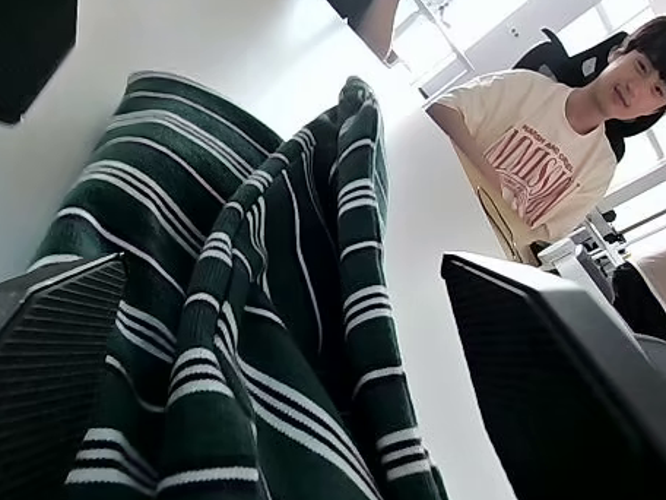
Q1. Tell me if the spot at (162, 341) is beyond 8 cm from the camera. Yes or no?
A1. yes

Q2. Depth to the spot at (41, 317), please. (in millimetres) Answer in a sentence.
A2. Seen from the camera, the spot at (41, 317) lies at a depth of 65 mm.

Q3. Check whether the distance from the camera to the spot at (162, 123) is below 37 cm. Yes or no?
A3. yes

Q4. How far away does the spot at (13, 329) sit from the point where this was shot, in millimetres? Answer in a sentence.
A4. The spot at (13, 329) has a depth from the camera of 58 mm.

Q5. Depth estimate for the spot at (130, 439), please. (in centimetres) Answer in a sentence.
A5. The camera is separated from the spot at (130, 439) by 9.1 cm.

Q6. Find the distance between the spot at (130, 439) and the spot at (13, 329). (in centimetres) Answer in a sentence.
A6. From the spot at (130, 439) to the spot at (13, 329) it is 4.3 cm.

